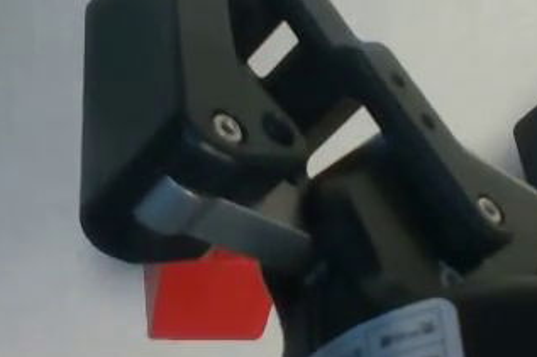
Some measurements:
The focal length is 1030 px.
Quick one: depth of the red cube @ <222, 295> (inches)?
16.4
